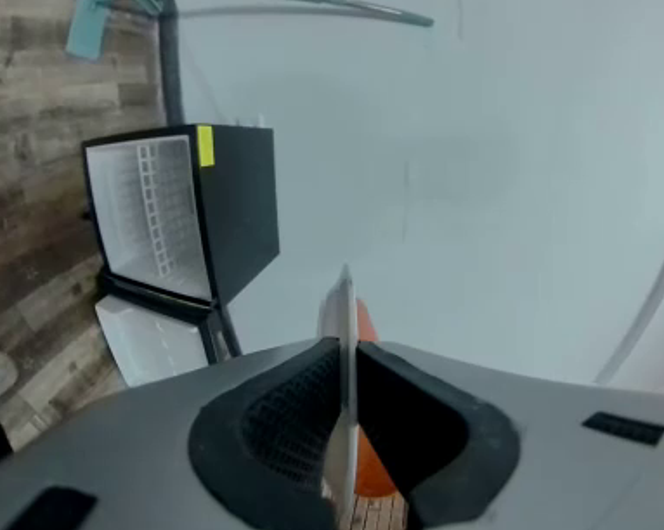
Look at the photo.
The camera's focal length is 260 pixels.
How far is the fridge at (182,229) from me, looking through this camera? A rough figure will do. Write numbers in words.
seven hundred ten millimetres

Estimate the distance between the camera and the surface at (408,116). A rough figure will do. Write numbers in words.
six hundred forty-seven millimetres

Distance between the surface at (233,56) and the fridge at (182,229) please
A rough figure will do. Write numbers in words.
five hundred seventy-five millimetres

